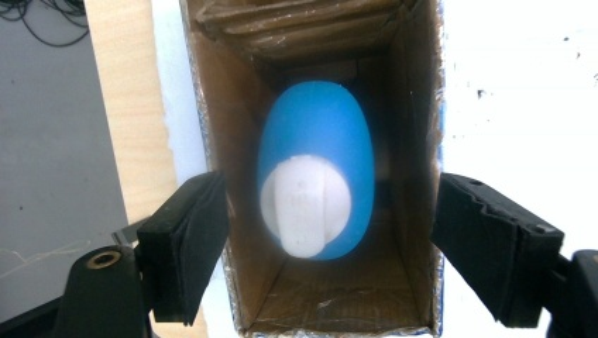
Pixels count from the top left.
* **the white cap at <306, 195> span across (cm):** 3.0
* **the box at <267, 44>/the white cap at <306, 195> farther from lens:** box
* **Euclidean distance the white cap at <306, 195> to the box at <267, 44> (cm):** 12.7
